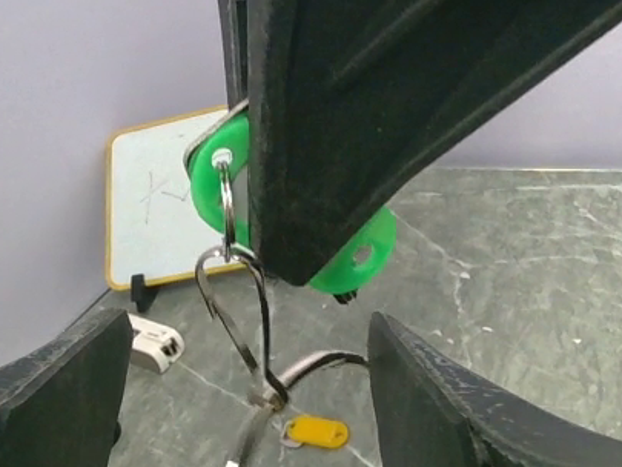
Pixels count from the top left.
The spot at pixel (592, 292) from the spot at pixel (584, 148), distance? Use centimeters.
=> About 26.3 centimeters, straight-line.
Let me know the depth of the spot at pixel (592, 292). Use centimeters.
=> Looks like 50.6 centimeters.
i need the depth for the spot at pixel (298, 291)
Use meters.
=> Maybe 0.607 meters.
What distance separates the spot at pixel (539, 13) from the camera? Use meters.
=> That's 0.097 meters.
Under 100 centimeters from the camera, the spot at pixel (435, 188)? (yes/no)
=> Yes.
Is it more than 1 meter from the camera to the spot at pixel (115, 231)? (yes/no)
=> No.
